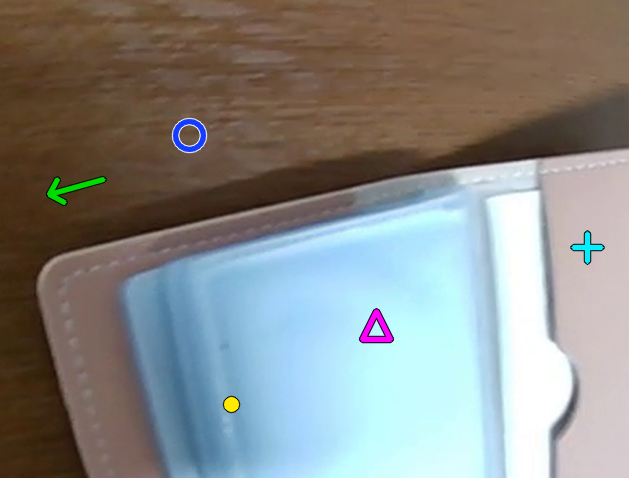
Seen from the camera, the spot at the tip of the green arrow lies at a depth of 10.3 centimeters.
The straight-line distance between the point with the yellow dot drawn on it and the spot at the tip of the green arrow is 4.5 centimeters.
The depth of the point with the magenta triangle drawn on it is 12.0 centimeters.
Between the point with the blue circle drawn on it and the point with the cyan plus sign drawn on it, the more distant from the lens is the point with the cyan plus sign drawn on it.
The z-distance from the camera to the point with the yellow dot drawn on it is 11.0 centimeters.
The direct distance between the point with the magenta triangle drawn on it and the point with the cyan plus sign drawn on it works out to 5.2 centimeters.
